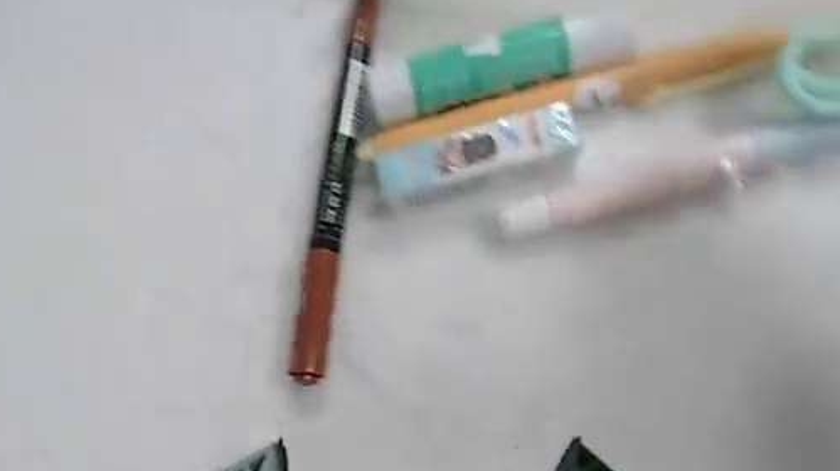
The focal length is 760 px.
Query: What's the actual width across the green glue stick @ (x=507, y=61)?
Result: ~1.8 centimeters
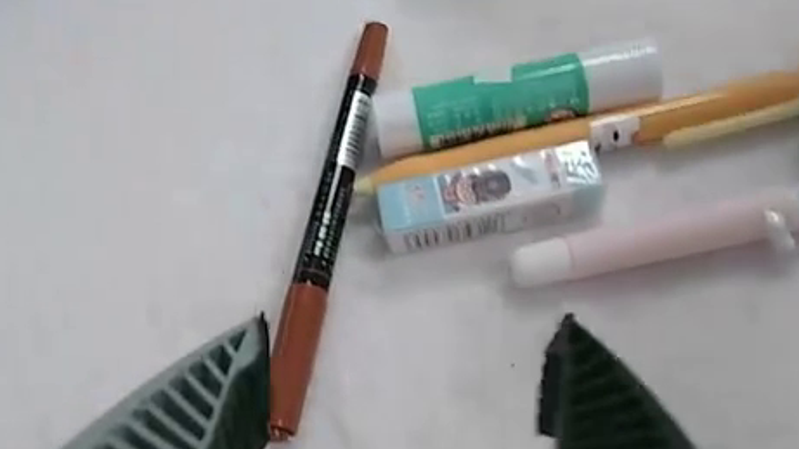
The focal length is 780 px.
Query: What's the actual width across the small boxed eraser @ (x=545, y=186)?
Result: ~2.1 centimeters
